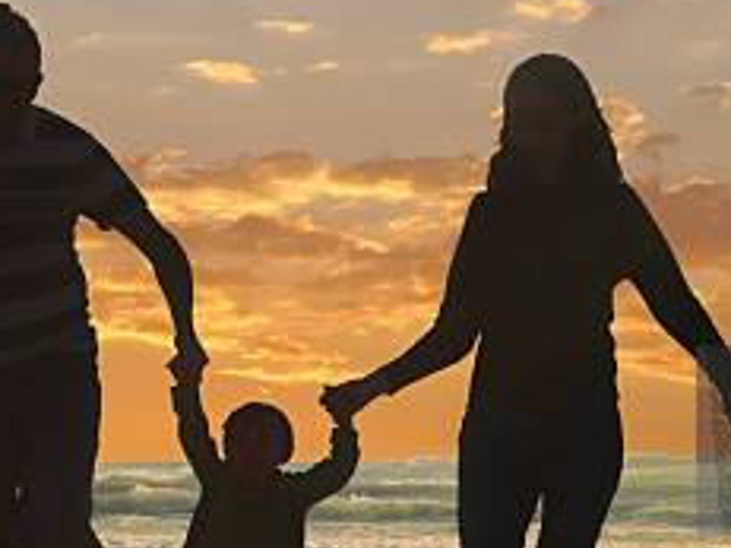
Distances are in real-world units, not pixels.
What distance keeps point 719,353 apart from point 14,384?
193cm

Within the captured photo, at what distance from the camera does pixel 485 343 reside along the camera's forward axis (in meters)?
7.66

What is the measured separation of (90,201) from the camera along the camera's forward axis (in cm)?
742

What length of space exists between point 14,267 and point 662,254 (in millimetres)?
1776

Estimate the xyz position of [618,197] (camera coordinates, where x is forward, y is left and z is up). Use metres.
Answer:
(7.68, -0.69, 0.21)

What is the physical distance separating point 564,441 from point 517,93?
942 millimetres

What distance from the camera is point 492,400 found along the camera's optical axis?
7.60 meters

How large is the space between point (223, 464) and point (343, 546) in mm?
27272

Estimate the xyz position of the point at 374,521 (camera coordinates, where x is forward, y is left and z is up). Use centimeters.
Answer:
(3958, -14, -344)

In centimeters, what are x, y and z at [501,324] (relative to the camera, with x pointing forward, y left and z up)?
(762, -37, -14)

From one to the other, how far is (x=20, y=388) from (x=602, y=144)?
1.70 meters

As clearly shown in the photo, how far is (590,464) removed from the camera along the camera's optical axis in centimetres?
759

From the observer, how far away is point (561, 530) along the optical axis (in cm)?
763

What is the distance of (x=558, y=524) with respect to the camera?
7.64 metres

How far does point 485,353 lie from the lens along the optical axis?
765cm

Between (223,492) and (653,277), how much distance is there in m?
1.33

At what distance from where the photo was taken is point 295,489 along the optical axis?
7.46 m

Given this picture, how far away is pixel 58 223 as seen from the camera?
290 inches
